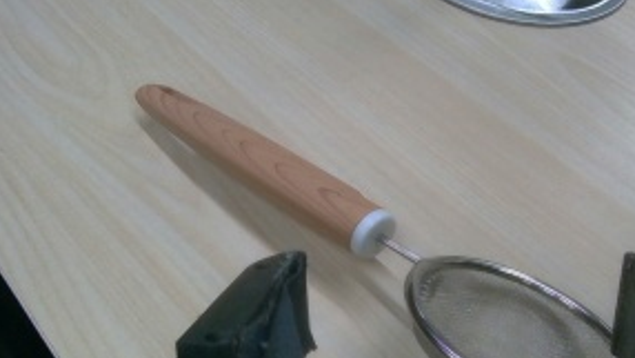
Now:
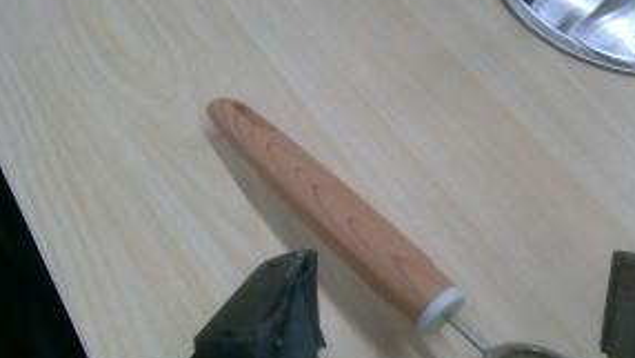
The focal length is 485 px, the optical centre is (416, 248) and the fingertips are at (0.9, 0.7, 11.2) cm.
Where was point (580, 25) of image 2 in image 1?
out of view
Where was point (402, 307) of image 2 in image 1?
[334, 235]
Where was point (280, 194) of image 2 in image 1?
[211, 157]
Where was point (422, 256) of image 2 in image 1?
[349, 189]
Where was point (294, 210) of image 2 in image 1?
[225, 169]
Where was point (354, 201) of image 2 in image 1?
[279, 149]
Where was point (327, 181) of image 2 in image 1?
[253, 137]
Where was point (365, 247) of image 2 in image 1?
[292, 185]
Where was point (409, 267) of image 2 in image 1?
[336, 197]
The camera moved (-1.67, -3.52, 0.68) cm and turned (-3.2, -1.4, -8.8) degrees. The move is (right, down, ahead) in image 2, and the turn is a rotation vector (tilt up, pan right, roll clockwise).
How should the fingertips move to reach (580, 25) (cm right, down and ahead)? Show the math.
Same point in image 1: out of view, so can't triangulate
Depth by eye: about 25.6 cm
Right of the camera = (x - centre x) * depth / focal length = (580 - 416) * 25.6 / 485 = 8.7 cm
Down from the camera = (y - centre y) * depth / focal length = (25 - 248) * 25.6 / 485 = -11.8 cm
Offset = (right, down, depth) - fingertips = (8.7, -11.8, 25.6) - (0.9, 0.7, 11.2) = (7.8, -12.5, 14.4) cm
Would the fingertips close on that exact spot? no
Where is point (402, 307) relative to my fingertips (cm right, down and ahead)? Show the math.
Same point in image 1: (334, 235)
Lens distortion: small
Corrected for the turn = (334, 235) rotated by (3.2, 1.4, 8.8) degrees = (351, 197)
Disparity in y = 197 - 307 = -110 px
Pixels from centre = 197 - 248 = -51 px
Depth = (focal length * move down - pixels from centre * move ahead) / disparity = (485 * (-3.52) - (-51) * 0.68) / (-110) = (-1707.2 - (-34.68)) / (-110) = -1672.52 / (-110) = 15.2 cm
Right of the camera = (x - centre x) * depth / focal length = (402 - 416) * 15.2 / 485 = -0.4 cm
Down from the camera = (y - centre y) * depth / focal length = (307 - 248) * 15.2 / 485 = 1.8 cm
Offset = (right, down, depth) - fingertips = (-0.4, 1.8, 15.2) - (0.9, 0.7, 11.2) = (-1.3, 1.1, 4.0) cm
Would the fingertips close on that exact spot? no
